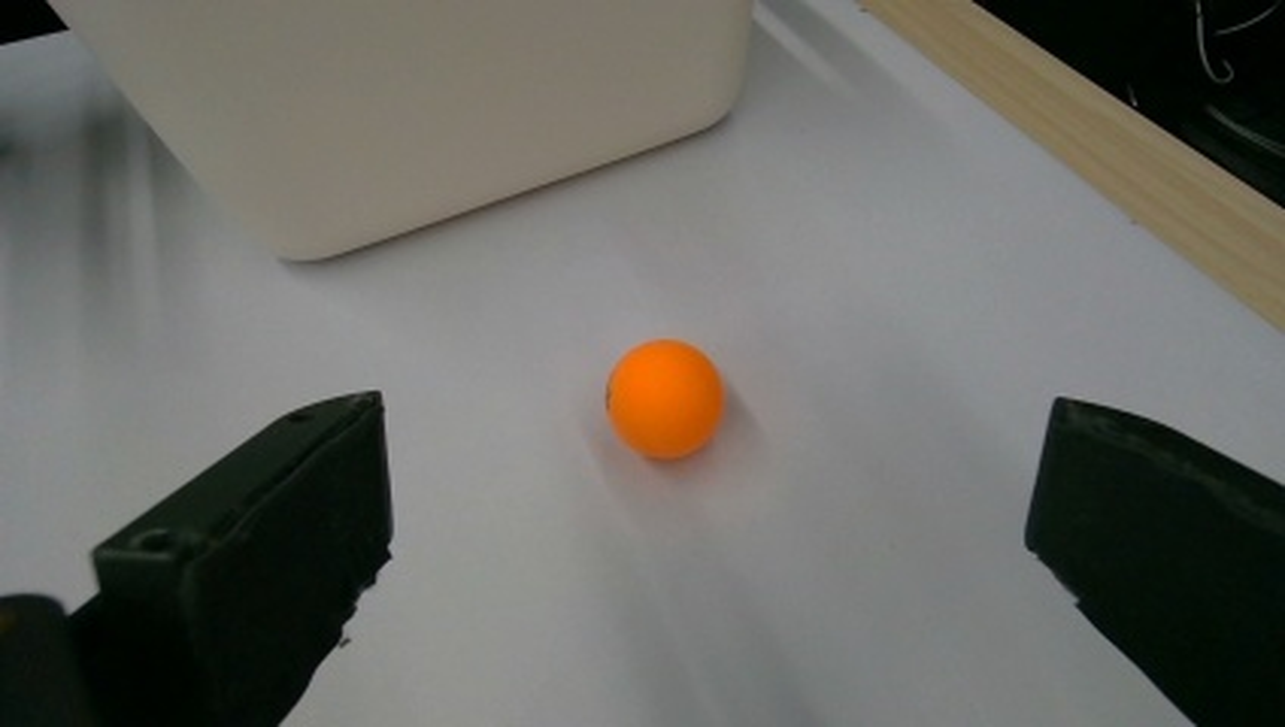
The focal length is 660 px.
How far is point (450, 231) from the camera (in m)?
0.30
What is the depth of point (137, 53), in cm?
19.7
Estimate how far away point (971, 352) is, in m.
0.25
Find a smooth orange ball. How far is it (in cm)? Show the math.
Position in the image: (668, 383)
Endpoints: (665, 340), (665, 458)
Size in the image = 458 - 340 = 118 px
Physical size: about 3.9 cm
Distance = focal length * physical size / size in the image = 660 * 3.9 / 118 = 21.8 cm
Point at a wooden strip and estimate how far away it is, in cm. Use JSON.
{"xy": [1201, 210], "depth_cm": 30.2}
